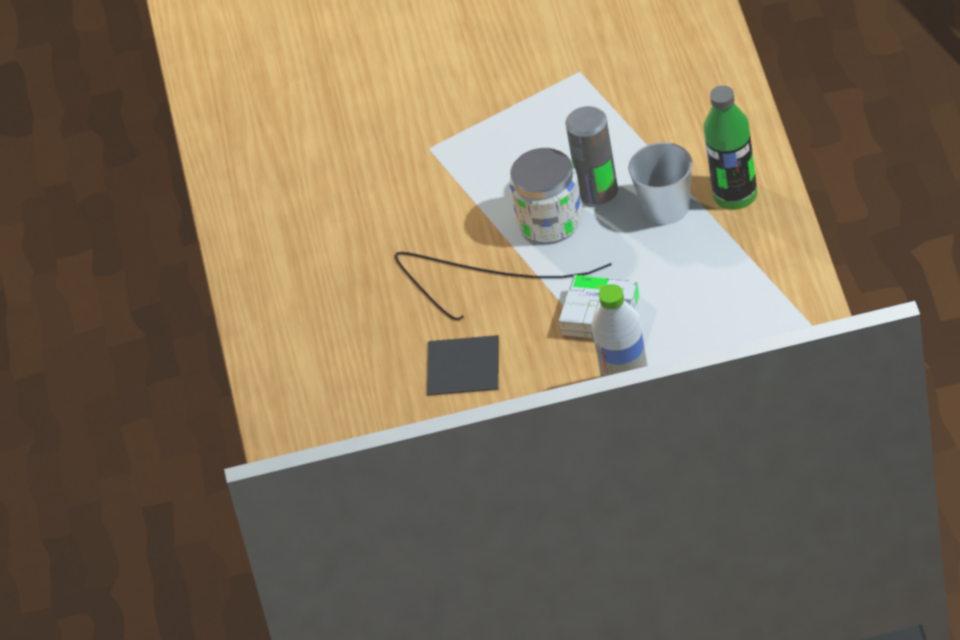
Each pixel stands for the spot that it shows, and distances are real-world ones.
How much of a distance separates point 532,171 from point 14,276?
1.257 m

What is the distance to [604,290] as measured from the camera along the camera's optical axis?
514.5cm

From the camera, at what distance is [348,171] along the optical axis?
5587 mm

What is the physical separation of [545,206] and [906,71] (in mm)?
1197

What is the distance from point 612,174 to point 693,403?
72.9cm

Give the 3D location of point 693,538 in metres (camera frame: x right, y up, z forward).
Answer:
(0.246, -0.252, 4.953)

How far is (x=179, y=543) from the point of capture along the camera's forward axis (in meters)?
6.005

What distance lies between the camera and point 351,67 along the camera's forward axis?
5.717m

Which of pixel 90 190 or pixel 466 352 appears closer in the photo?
pixel 466 352

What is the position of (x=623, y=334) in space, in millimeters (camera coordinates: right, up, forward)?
(172, -17, 5158)

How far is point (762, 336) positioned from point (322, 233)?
1.996 feet

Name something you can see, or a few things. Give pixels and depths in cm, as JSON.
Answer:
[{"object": "tile", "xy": [463, 365], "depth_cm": 532.7}]

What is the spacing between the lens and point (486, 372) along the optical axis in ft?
17.433

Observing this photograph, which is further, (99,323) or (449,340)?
(99,323)

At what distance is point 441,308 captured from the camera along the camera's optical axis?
539.5 centimetres

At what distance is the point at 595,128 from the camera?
17.673ft

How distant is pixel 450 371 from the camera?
5.323 metres
